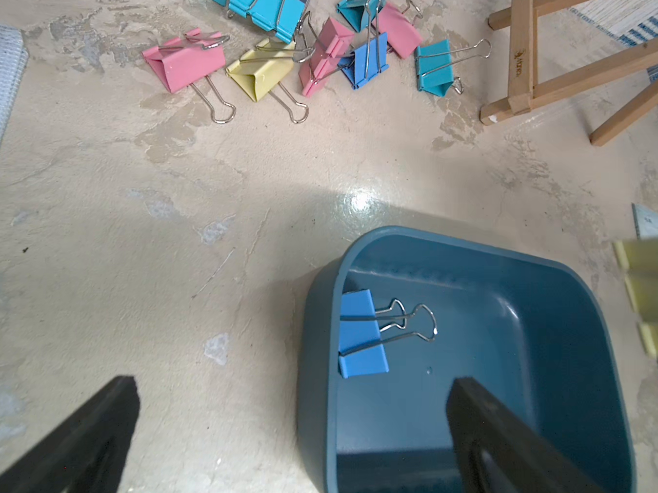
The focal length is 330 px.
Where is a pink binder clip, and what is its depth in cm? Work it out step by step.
Pixel: (391, 23)
Endpoints: (386, 4), (419, 45)
Size in the image = √((419 − 386)² + (45 − 4)²) = 53 px
True size ≈ 5.0 cm
Depth = focal length × true size / size in the image = 330 × 5.0 / 53 = 31.1 cm
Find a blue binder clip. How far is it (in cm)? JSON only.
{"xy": [434, 55], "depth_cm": 34.3}
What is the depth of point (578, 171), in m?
0.420
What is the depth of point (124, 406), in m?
0.089
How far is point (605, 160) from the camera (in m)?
0.454
